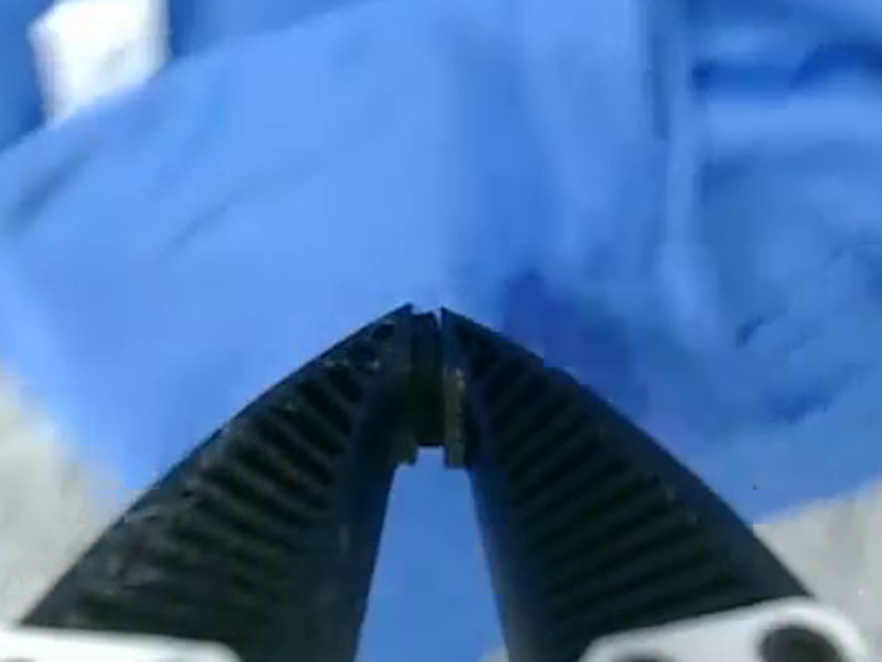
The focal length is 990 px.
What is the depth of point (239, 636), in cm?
8.1
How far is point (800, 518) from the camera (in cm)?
19.4
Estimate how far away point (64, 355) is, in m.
0.17
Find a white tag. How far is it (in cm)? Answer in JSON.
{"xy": [103, 33], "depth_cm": 15.6}
